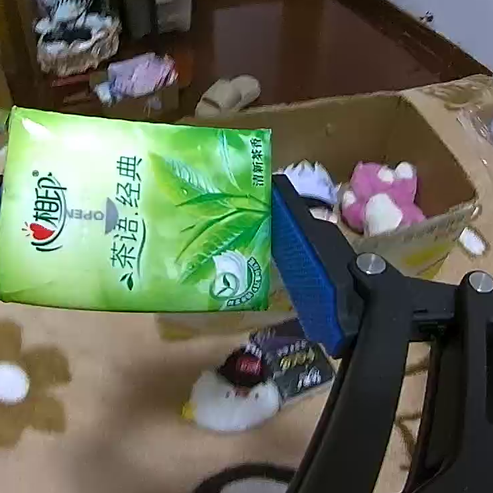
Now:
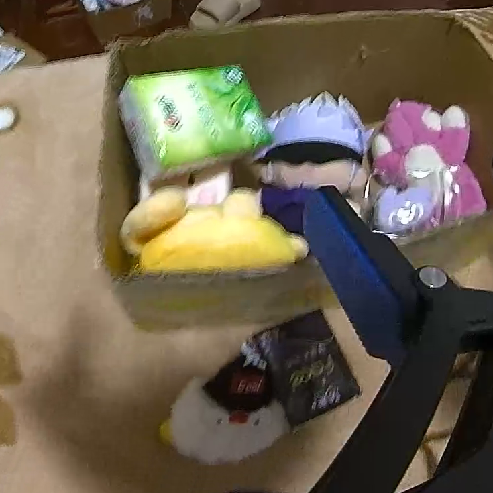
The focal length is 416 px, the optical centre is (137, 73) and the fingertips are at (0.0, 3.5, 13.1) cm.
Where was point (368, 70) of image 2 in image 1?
[335, 141]
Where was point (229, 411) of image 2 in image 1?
[235, 386]
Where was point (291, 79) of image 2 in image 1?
[278, 151]
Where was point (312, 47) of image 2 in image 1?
[291, 127]
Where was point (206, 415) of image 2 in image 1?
[217, 391]
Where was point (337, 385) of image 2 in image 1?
[317, 369]
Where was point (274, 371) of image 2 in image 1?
[267, 357]
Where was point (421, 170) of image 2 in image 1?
[378, 213]
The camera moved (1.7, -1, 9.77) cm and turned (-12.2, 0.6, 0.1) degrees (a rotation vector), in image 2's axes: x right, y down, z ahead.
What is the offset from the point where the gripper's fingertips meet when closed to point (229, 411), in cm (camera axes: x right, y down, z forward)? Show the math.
Same point in image 1: (235, 386)
Lens distortion: large, but it has little effect on this depth
With the camera's turn undone = (235, 386) rotated by (12.2, -0.6, -0.1) degrees = (219, 264)
Disparity in y = 264 − 411 = -147 px
Pixels from centre = 264 − 73 = 191 px
Depth = (focal length × move down − pixels from centre × move ahead) / disparity = (416 × (-1) − 191 × 9.77) / (-147) = (-416 − 1866.07) / (-147) = -2282.07 / (-147) = 15.5 cm
Right of the camera ≈ 4.7 cm
Down from the camera ≈ 17.2 cm
From the fingertips = (right, down, depth) − fingertips = (4.7, 17.2, 15.5) − (0.0, 3.5, 13.1) = (4.7, 13.7, 2.4) cm
Would the fingertips close on that exact spot? no
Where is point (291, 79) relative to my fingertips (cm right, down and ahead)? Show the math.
Same point in image 1: (278, 151)
Lens distortion: too large to triangulate
Depth by eye ≈ 26.2 cm
Right of the camera ≈ 10.2 cm
Down from the camera ≈ 0.4 cm
From the fingertips = (right, down, depth) − fingertips = (10.2, 0.4, 26.2) − (0.0, 3.5, 13.1) = (10.2, -3.1, 13.1) cm
Would the fingertips close on that exact spot? no
